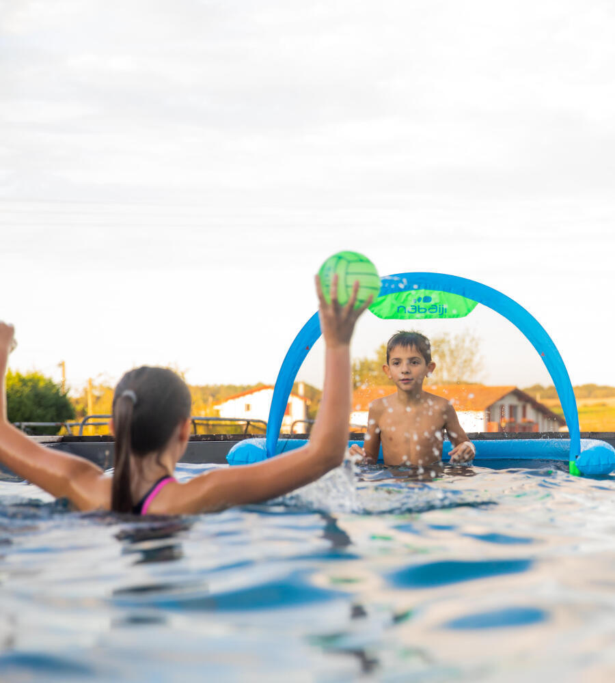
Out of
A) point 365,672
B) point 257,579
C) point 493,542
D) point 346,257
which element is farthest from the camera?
point 346,257

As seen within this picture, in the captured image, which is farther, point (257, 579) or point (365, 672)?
point (257, 579)

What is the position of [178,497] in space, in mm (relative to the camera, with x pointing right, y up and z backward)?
(-520, -631, -2834)

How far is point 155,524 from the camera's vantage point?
278 centimetres

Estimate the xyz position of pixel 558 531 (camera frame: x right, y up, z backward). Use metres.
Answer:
(1.08, -0.82, -3.03)

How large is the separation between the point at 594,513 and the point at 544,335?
2705 mm

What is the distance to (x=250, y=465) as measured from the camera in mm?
2824

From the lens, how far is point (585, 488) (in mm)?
4695

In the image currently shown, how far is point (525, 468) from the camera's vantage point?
6.27 m

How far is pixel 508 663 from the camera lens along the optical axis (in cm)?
159

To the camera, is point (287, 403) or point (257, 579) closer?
point (257, 579)

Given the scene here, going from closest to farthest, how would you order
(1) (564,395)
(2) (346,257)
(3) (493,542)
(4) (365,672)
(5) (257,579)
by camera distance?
(4) (365,672)
(5) (257,579)
(3) (493,542)
(2) (346,257)
(1) (564,395)

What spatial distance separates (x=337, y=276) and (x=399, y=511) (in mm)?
1480

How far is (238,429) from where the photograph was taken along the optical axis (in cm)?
2714

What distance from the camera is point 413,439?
5996mm

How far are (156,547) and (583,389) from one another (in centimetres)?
4743

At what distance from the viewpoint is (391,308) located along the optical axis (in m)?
6.52

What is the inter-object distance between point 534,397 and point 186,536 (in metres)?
4.71

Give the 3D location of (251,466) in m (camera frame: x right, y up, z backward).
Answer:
(-0.22, -0.50, -2.80)

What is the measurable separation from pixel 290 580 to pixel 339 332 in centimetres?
84

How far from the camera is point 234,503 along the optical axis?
2.96 meters

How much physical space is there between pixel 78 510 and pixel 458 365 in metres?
4.26

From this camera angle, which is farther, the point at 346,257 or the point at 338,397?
the point at 346,257
